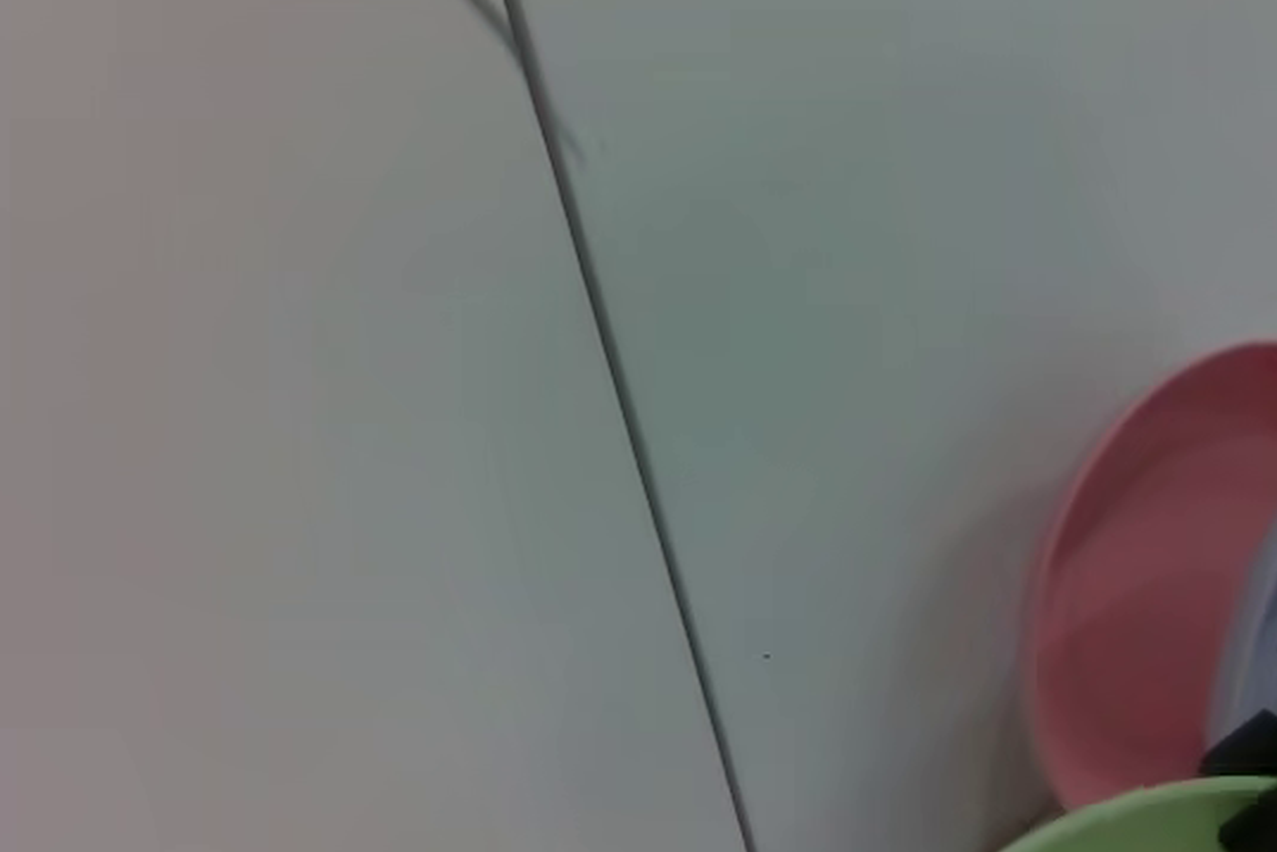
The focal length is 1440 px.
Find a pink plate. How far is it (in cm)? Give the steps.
Location: (1171, 505)
Edges: (1054, 786), (1276, 343)
Size in the image = √((1276 − 1054)² + (786 − 343)²) = 496 px
Real size ≈ 17.1 cm
Depth = focal length × real size ÷ size in the image = 1440 × 17.1 ÷ 496 = 49.6 cm
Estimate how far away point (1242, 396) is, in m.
0.517
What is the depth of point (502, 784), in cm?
44.4
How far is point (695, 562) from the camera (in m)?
0.466
